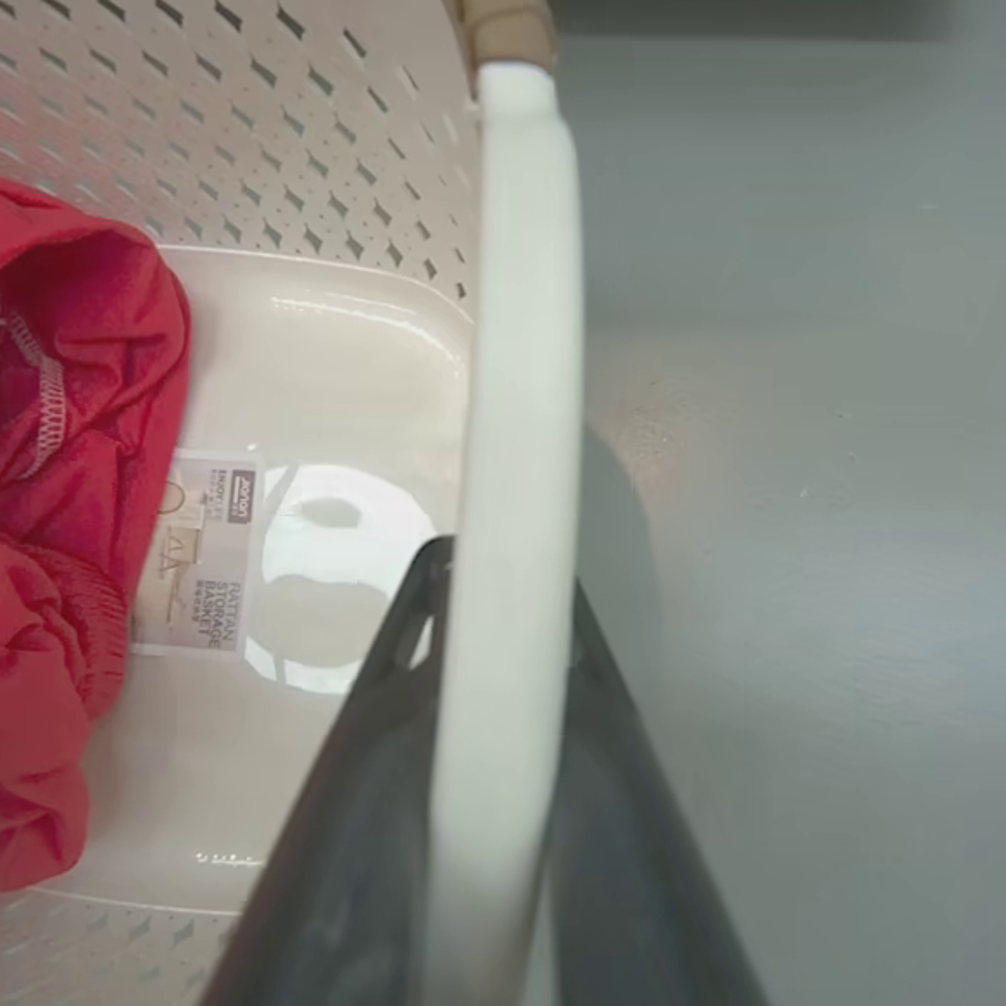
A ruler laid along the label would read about 2.3 inches.
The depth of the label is 9.6 inches.
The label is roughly 1.1 inches across.
